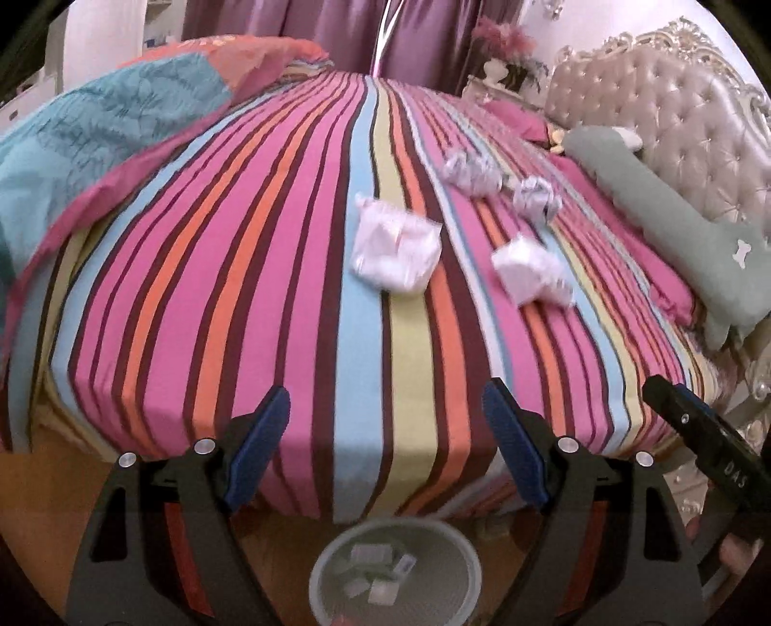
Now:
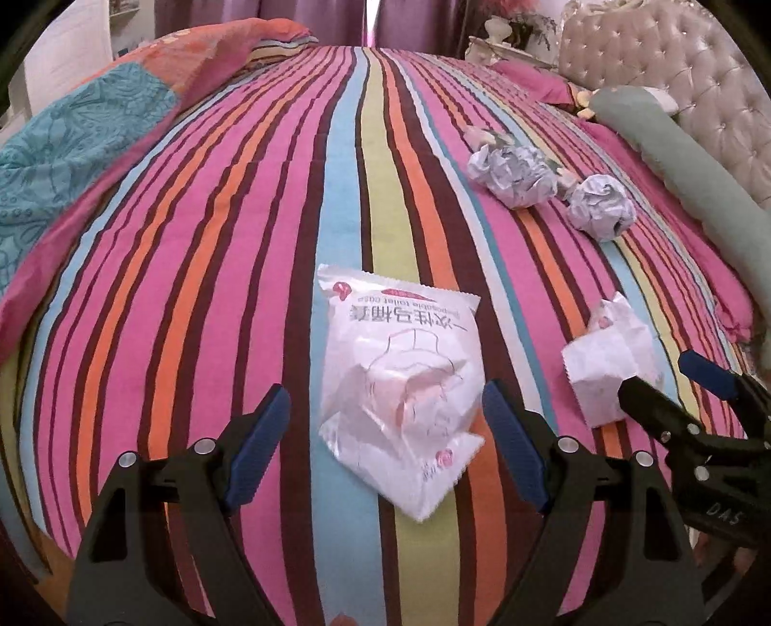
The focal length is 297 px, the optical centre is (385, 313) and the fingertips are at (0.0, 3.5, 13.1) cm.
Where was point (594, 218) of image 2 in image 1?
[528, 205]
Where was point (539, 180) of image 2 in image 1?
[488, 177]
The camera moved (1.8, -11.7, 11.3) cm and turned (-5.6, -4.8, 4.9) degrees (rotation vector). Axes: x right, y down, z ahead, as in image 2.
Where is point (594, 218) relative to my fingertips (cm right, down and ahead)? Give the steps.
Same point in image 1: (528, 205)
Lens distortion: too large to triangulate
Estimated depth ~ 22.2 cm
Right of the camera ~ 20.1 cm
Down from the camera ~ -9.1 cm
From the fingertips = (right, down, depth) - fingertips = (20.1, -9.1, 22.2) - (0.0, 3.5, 13.1) = (20.1, -12.6, 9.1) cm
Between the fingers? no
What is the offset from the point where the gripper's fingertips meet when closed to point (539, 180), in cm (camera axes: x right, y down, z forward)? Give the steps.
Same point in image 1: (488, 177)
Lens distortion: too large to triangulate
Estimated depth ~ 21.5 cm
Right of the camera ~ 13.5 cm
Down from the camera ~ -11.6 cm
From the fingertips = (right, down, depth) - fingertips = (13.5, -11.6, 21.5) - (0.0, 3.5, 13.1) = (13.5, -15.1, 8.4) cm
Between the fingers? no
